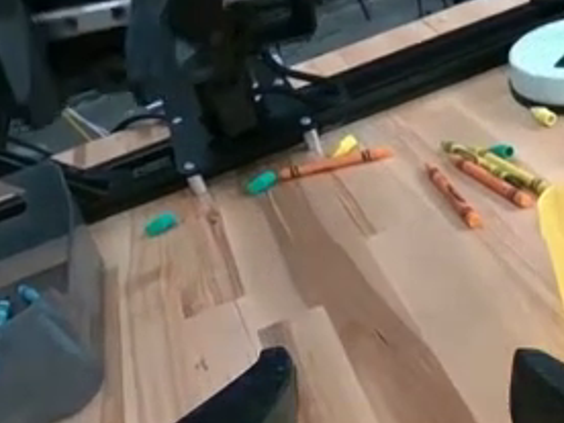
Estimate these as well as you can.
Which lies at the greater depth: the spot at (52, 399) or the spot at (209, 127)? the spot at (209, 127)
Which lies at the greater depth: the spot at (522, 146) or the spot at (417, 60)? the spot at (417, 60)
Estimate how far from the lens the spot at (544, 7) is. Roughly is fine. 645 mm
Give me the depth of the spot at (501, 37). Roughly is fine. 624 mm
